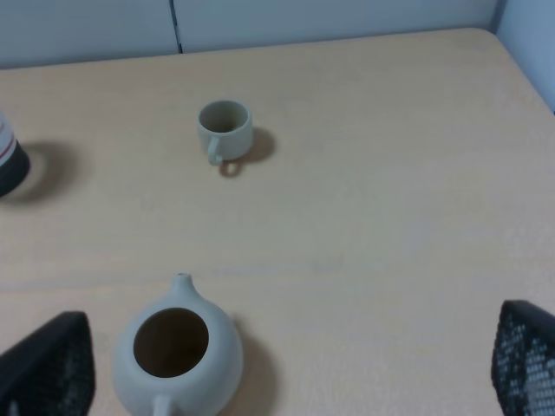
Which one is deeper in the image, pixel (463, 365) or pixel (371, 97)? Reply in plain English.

Pixel (371, 97), I'd say.

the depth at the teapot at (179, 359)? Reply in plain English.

It's 38.6 cm away.

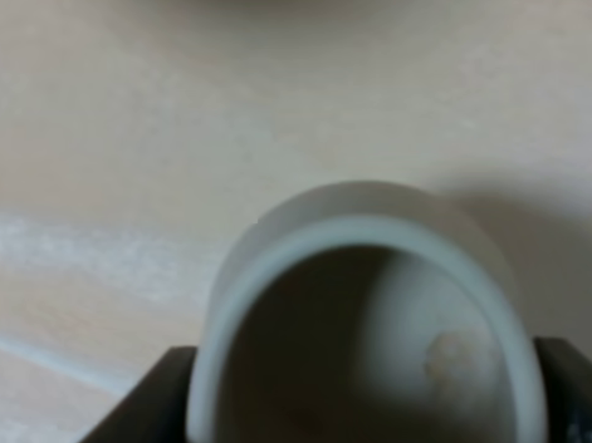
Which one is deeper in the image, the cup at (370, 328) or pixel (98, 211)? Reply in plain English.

Pixel (98, 211), I'd say.

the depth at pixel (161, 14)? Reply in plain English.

It's 15.8 cm away.

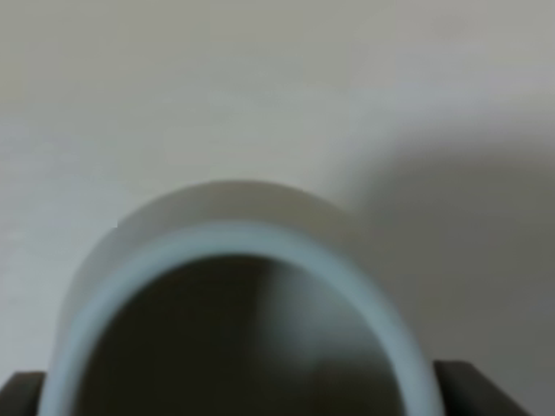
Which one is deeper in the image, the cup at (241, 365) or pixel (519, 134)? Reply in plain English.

Pixel (519, 134), I'd say.

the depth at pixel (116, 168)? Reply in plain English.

It's 19.0 cm away.

